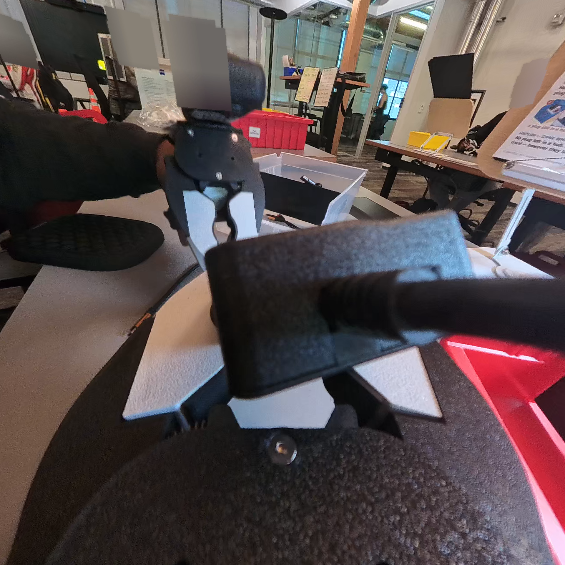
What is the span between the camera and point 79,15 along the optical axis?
351.6 centimetres

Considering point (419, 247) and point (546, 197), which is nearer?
point (419, 247)

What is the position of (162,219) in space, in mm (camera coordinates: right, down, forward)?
(-228, -120, 451)

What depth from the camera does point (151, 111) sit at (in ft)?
3.311

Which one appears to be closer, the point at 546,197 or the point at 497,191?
the point at 546,197

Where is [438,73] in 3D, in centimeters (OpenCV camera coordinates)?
(104.2, -140.3, 158.9)

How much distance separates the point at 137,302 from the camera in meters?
0.275

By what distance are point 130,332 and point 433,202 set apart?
7.909 feet

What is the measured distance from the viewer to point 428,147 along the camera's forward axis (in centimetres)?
190.6

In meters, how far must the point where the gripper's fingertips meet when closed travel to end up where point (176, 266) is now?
0.247

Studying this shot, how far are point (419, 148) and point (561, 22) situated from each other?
3321mm

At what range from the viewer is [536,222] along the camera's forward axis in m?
1.454

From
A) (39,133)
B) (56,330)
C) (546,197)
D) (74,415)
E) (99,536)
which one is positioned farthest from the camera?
(546,197)

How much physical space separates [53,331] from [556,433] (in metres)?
0.463

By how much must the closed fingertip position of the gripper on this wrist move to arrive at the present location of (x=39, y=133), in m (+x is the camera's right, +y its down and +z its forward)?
(-0.273, -0.160, 0.123)

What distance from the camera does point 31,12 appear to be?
3.372 m

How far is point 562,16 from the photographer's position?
2.895 metres

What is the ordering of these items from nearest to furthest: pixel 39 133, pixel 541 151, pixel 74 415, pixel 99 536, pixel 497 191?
pixel 99 536, pixel 74 415, pixel 39 133, pixel 541 151, pixel 497 191

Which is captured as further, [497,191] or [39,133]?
[497,191]

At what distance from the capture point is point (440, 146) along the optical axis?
1.869m

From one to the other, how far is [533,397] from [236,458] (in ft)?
0.996

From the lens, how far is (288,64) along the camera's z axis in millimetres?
3356

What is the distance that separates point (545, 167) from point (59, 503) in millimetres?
525

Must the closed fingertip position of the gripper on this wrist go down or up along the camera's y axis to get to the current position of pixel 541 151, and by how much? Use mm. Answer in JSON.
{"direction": "up", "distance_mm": 178}

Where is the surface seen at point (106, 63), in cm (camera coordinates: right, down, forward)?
(-192.9, -239.9, 259.2)

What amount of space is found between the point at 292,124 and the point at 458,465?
1016mm

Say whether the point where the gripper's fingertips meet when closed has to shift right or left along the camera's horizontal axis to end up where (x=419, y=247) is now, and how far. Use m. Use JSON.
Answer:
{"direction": "right", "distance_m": 0.031}
